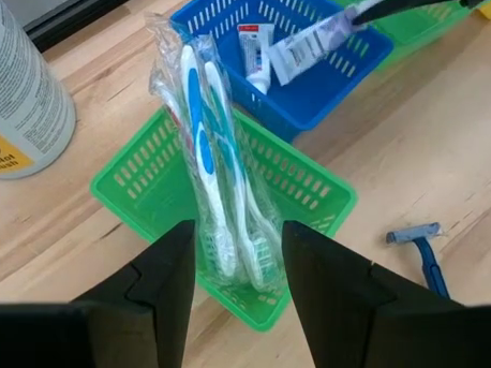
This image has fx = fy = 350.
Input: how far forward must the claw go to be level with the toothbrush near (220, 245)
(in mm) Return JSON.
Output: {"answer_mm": 109}
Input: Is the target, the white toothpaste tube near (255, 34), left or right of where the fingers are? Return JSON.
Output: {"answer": "right"}
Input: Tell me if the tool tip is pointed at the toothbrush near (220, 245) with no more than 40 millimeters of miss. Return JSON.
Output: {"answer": false}
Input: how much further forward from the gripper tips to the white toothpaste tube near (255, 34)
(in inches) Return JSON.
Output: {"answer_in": 10.6}
